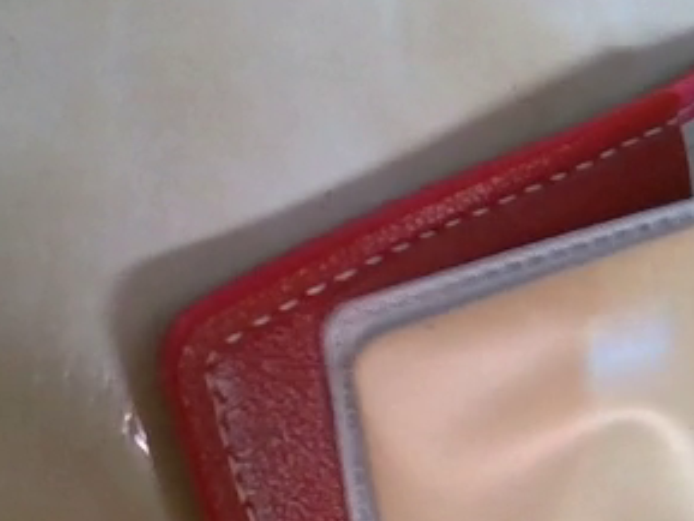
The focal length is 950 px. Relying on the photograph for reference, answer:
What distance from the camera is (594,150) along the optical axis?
95 mm

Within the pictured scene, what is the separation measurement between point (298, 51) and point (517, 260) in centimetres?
2.7

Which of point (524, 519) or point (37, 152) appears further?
point (524, 519)

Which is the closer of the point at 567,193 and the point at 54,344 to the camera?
the point at 54,344

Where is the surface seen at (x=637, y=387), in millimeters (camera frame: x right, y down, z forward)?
(27, 12, 92)

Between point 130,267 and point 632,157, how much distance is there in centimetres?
5.2

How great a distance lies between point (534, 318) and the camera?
0.279 feet

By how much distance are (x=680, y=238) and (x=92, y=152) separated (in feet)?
0.172

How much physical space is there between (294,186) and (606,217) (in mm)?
33

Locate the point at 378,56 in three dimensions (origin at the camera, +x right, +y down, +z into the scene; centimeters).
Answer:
(0.2, -1.7, 8.2)

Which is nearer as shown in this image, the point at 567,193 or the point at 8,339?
the point at 8,339

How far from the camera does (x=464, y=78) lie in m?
0.089

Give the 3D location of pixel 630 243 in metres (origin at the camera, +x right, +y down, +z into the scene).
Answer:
(0.025, -0.001, 0.088)

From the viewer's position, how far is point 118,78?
68 millimetres

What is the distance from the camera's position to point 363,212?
86mm

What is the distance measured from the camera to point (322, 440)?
3.15 inches

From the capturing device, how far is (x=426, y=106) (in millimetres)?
87

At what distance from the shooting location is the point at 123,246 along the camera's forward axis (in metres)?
0.072

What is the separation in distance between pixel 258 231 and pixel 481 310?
20 mm

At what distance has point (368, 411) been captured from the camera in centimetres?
8.1

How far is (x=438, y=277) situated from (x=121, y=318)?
27 mm
